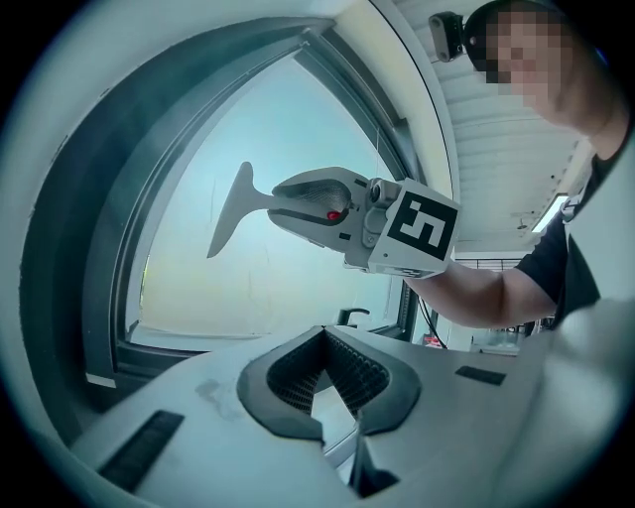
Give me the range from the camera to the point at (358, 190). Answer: Its depth is about 16 centimeters.
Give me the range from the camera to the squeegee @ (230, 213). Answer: Its depth is about 17 centimeters.
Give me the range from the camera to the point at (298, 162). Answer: Its depth is about 30 centimeters.
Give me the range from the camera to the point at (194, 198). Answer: Its depth is about 17 centimeters.
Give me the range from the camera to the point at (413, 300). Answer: Its depth is about 61 centimeters.
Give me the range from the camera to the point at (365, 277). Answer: Its depth is about 48 centimeters.
